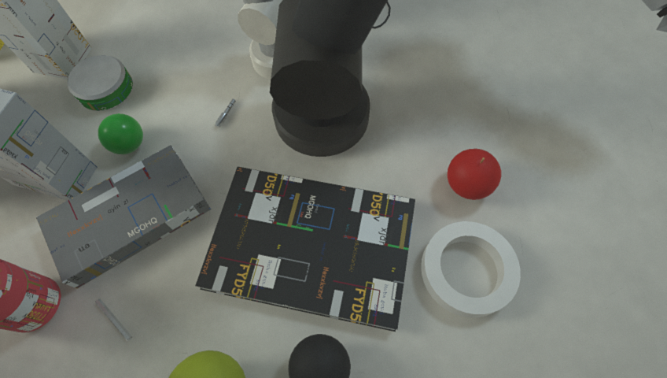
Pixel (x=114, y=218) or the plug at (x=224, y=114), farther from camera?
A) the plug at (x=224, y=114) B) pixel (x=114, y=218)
A
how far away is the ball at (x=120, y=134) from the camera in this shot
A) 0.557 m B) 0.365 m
A
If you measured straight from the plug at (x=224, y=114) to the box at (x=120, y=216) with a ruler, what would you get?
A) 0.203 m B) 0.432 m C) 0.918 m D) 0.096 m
A
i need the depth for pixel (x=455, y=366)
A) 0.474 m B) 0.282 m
A
